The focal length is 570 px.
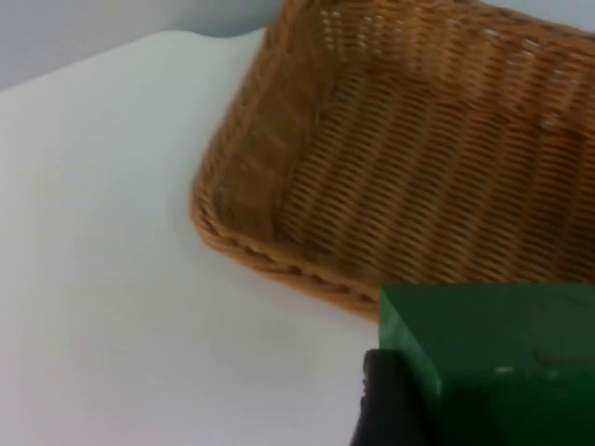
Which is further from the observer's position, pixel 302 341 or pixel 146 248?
pixel 146 248

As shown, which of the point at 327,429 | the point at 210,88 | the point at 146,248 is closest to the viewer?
the point at 327,429

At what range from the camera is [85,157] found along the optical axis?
1.273 ft

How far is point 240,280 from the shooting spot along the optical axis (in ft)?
1.15

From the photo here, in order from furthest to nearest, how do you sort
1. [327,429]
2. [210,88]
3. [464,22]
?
[210,88]
[464,22]
[327,429]

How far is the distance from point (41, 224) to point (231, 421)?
0.18 metres

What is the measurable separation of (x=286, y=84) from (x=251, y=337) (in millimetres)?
153

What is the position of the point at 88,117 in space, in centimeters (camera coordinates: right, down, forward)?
(-14.8, -8.1, 39.9)

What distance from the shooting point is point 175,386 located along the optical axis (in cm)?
32.9

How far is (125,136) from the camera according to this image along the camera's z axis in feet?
1.29

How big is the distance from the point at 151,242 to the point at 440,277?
180 mm

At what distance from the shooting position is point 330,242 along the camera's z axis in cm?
34.3

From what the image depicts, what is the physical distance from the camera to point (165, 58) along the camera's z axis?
41.4 cm

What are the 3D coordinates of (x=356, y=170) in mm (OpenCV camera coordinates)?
(35, -40, 361)

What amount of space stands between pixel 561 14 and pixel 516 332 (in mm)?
380

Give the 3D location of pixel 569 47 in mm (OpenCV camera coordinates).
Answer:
(151, -105, 325)

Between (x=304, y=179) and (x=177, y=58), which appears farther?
(x=177, y=58)

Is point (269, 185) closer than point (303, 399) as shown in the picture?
No

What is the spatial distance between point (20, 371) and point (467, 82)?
323 mm

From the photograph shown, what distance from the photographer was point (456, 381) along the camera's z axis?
90 millimetres

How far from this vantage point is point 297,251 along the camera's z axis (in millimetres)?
334

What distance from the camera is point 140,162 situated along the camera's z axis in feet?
1.26

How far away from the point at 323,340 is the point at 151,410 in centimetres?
10.6
